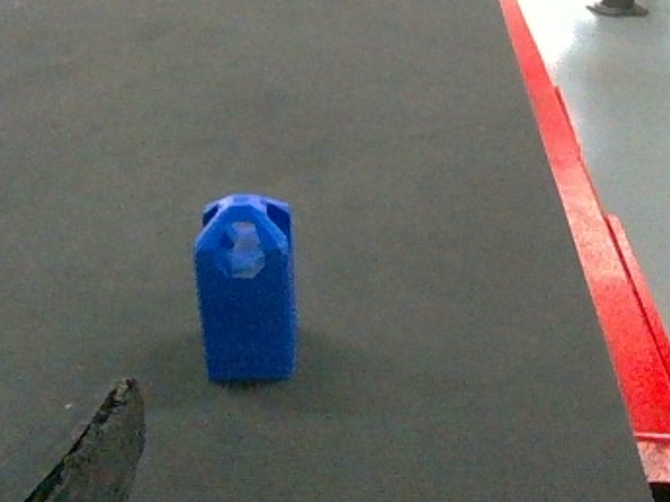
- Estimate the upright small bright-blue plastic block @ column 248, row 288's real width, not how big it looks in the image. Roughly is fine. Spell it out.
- five centimetres
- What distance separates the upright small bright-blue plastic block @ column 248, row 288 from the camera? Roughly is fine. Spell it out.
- thirty-seven centimetres
